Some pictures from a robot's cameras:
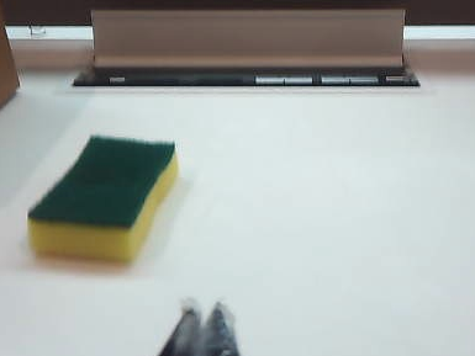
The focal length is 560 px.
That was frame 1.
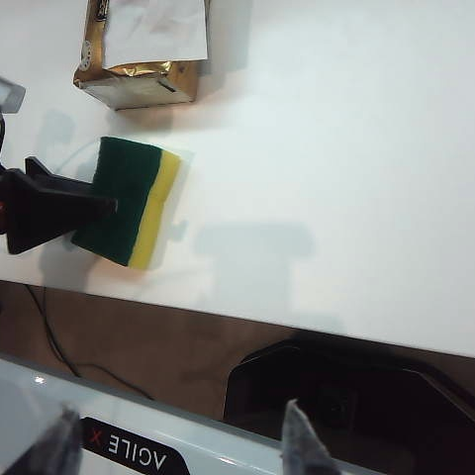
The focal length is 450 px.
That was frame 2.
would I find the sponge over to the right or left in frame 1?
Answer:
left
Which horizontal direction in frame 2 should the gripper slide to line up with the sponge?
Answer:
left
